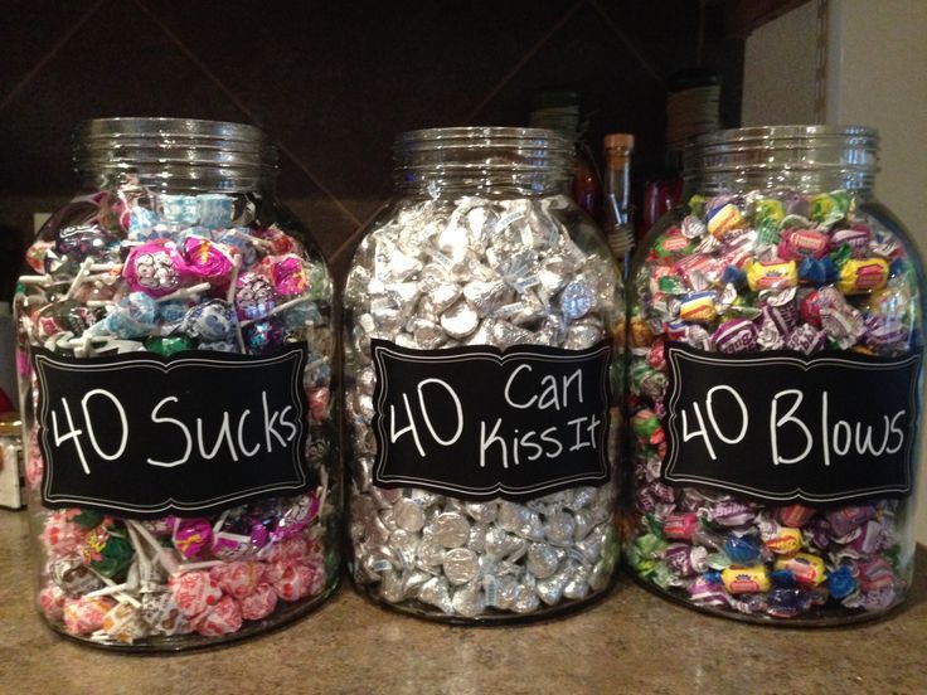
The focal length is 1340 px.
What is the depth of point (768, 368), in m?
0.666
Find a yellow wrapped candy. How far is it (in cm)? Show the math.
Position in the image: (772, 275)
Edge pixels: (747, 276), (797, 273)
Span in pixels = √((797 − 747)² + (276 − 273)²) = 50 px
Actual span ≈ 2.5 cm
Depth = focal length × actual span / span in pixels = 1340 × 2.5 / 50 = 67.0 cm
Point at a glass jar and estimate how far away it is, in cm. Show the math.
Position in the image: (179, 394)
Edge pixels: (168, 118), (183, 647)
Span in pixels = √((183 − 168)² + (647 − 118)²) = 529 px
Actual span ≈ 25.7 cm
Depth = focal length × actual span / span in pixels = 1340 × 25.7 / 529 = 65.1 cm
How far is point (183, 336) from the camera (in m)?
0.637
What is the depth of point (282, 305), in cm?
66.4
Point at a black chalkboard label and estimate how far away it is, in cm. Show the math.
Position in the image: (170, 429)
Edge pixels: (39, 435), (306, 424)
Span in pixels = √((306 − 39)² + (435 − 424)²) = 267 px
Actual span ≈ 12.8 cm
Depth = focal length × actual span / span in pixels = 1340 × 12.8 / 267 = 64.2 cm
